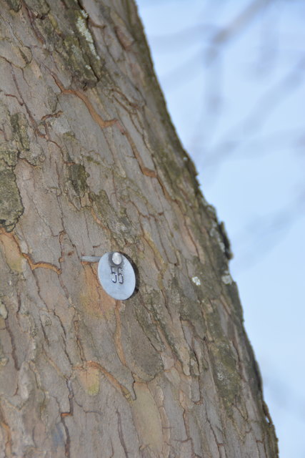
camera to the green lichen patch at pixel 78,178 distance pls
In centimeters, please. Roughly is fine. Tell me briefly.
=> About 54 cm from the camera.
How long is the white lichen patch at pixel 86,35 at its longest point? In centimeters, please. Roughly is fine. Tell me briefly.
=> 3 cm.
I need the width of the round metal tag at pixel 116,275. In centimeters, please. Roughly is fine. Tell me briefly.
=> 3 cm or so.
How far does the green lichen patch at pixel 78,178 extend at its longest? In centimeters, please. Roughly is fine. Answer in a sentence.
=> I make the green lichen patch at pixel 78,178 about 2 cm.
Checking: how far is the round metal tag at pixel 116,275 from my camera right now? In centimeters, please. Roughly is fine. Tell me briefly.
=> Close to 52 cm.
